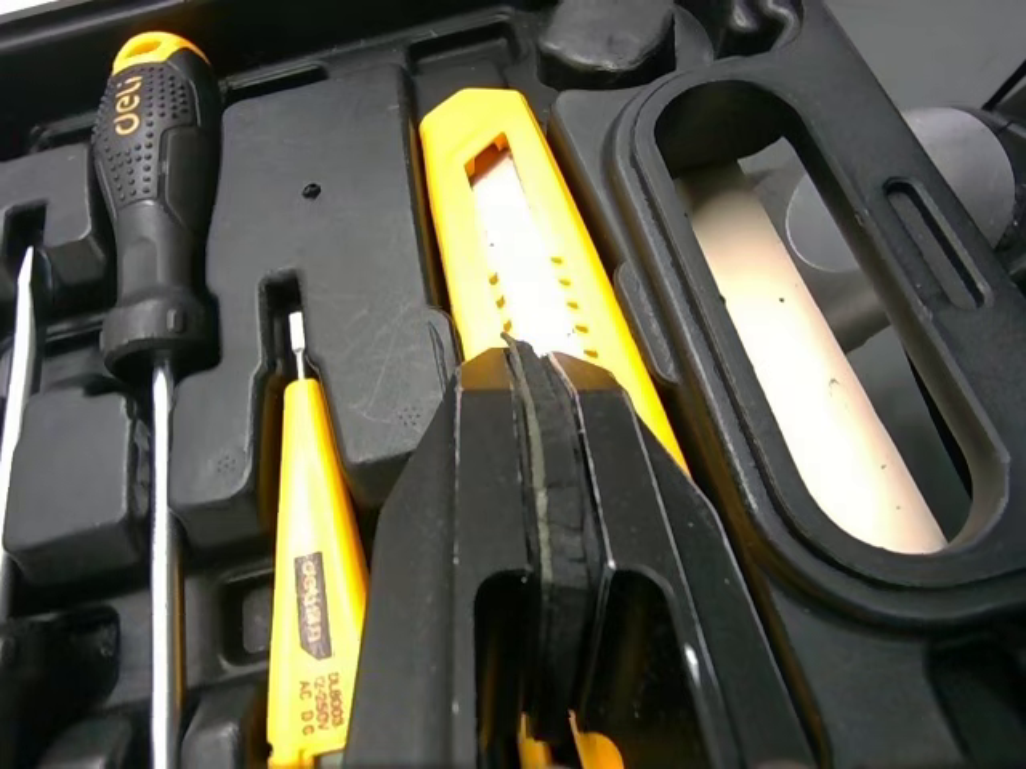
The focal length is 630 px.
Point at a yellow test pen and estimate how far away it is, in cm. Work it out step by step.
Pixel: (323, 547)
Endpoints: (276, 539), (361, 543)
Span in pixels = sqrt((361 - 276)^2 + (543 - 539)^2) = 85 px
Physical span: about 1.3 cm
Depth = focal length * physical span / span in pixels = 630 * 1.3 / 85 = 9.6 cm
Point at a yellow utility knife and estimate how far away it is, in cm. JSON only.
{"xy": [513, 241], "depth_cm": 11.3}
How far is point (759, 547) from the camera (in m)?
0.09
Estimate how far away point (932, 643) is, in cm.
8.4
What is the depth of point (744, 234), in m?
0.13
